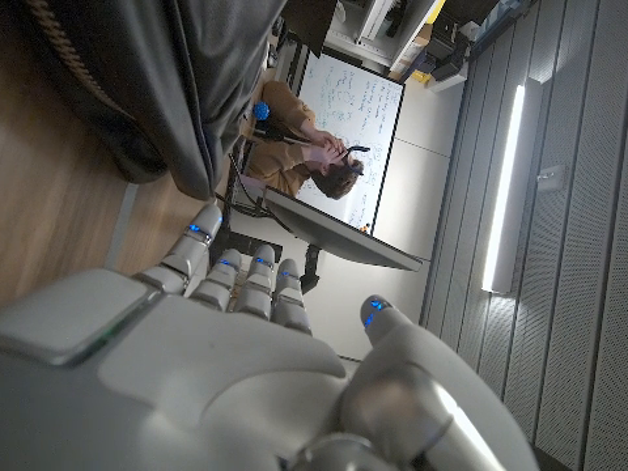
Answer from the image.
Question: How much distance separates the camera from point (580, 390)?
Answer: around 1.27m

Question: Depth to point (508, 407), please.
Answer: around 1.55m

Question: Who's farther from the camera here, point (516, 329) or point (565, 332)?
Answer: point (516, 329)

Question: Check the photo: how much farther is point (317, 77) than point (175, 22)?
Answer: around 1.97m

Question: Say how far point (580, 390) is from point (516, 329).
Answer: around 0.38m

